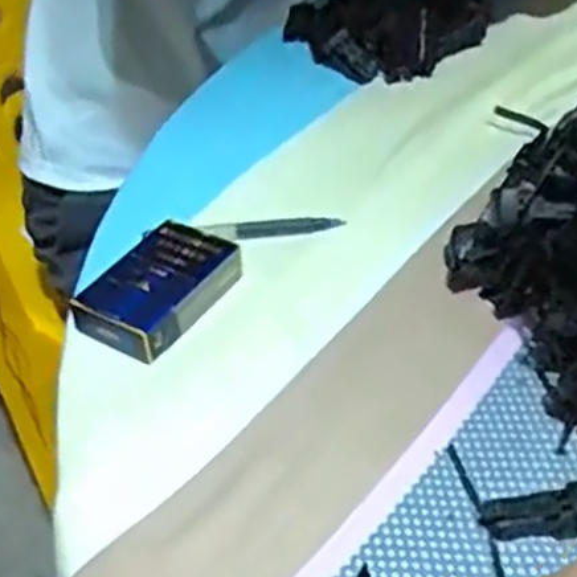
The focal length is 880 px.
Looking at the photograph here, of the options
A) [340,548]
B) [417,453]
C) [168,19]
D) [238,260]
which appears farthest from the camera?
[168,19]

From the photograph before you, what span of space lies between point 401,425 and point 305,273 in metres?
0.12

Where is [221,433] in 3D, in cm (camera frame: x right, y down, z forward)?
(-3.3, 7.2, 42.9)

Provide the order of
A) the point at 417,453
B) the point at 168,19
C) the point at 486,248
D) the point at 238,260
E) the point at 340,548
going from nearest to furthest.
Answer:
the point at 340,548, the point at 417,453, the point at 486,248, the point at 238,260, the point at 168,19

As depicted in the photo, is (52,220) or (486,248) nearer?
(486,248)

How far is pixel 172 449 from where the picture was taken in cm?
42.2

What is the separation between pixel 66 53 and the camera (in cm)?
102.8

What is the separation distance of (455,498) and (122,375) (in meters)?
0.18

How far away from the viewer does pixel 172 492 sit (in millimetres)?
403

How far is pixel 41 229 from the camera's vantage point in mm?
1024

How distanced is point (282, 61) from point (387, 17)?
89 millimetres

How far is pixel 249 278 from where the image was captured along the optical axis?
0.52 meters

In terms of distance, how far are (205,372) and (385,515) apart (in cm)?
12.6

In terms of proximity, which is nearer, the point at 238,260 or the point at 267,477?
the point at 267,477

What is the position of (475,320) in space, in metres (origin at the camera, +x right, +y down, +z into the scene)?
(0.100, 0.018, 0.486)

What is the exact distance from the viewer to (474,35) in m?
0.73

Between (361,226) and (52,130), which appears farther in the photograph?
(52,130)

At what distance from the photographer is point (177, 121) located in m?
0.68

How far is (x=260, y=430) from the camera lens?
0.43 m

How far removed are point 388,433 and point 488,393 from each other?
5.7cm

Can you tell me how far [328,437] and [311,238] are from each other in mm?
156

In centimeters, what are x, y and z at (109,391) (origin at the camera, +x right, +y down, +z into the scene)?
(-9.5, 5.5, 45.9)

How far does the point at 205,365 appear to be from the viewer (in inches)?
18.37
